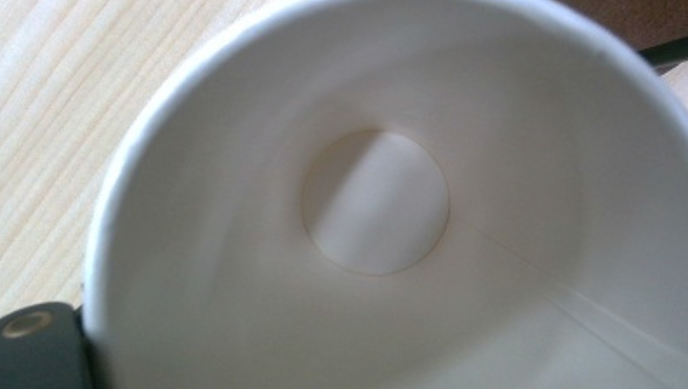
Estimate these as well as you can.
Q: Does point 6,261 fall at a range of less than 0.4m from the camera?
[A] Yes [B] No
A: A
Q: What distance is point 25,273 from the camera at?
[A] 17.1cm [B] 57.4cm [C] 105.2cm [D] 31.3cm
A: A
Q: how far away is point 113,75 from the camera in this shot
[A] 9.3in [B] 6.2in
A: B
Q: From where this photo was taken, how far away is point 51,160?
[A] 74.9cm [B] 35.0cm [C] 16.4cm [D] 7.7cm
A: C
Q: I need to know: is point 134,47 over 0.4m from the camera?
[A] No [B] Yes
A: A
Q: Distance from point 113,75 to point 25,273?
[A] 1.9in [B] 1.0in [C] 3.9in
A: C
